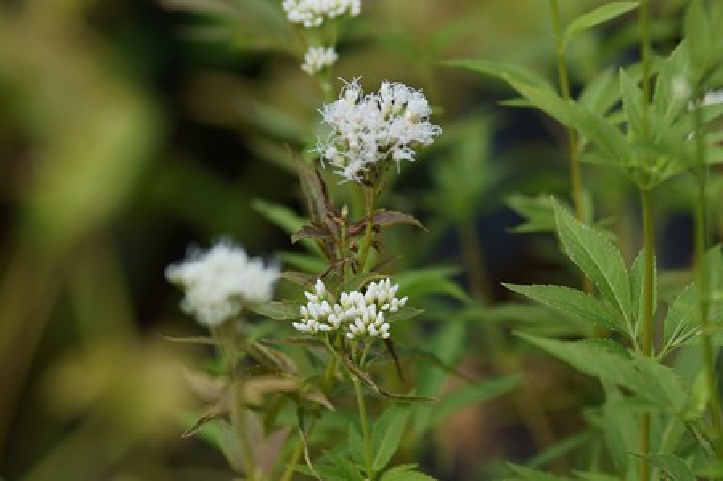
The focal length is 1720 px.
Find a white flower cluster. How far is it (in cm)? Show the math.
Location: (375, 127)
Edge pixels: (317, 150), (429, 108)
Size in pixels = sqrt((429 - 317)^2 + (150 - 108)^2) = 120 px
Physical size ≈ 3.4 cm
Distance = focal length * physical size / size in pixels = 1720 * 3.4 / 120 = 48.7 cm
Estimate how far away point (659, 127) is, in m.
0.46
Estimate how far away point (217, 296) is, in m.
0.47
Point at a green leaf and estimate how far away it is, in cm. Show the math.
Location: (596, 259)
Edge pixels: (555, 205), (629, 322)
Size in pixels = sqrt((629 - 555)^2 + (322 - 205)^2) = 138 px
Physical size ≈ 4.0 cm
Distance = focal length * physical size / size in pixels = 1720 * 4.0 / 138 = 49.9 cm
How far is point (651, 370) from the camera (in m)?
0.44
